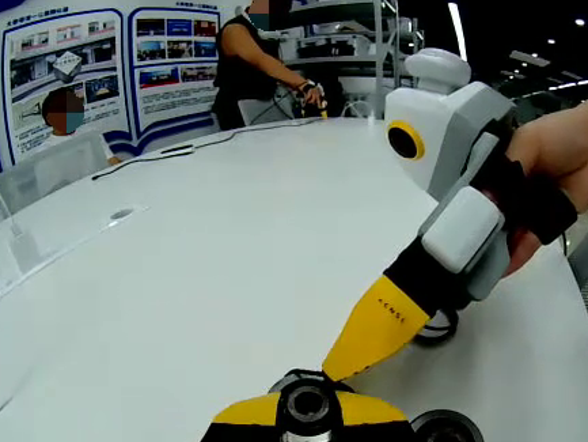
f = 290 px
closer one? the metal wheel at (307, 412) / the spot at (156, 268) the metal wheel at (307, 412)
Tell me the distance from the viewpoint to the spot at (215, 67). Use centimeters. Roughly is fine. 235cm
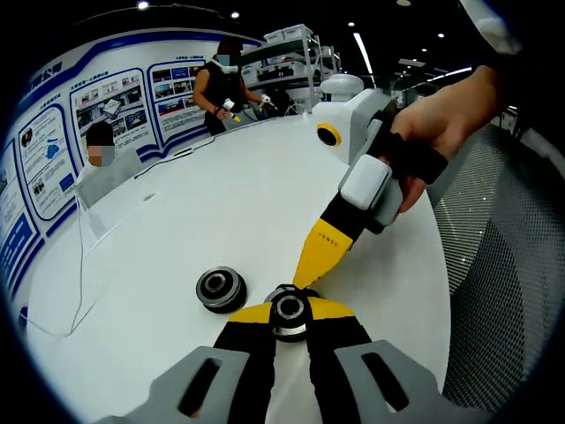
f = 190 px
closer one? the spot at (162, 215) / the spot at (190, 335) the spot at (190, 335)
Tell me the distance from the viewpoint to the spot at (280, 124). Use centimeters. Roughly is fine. 106cm
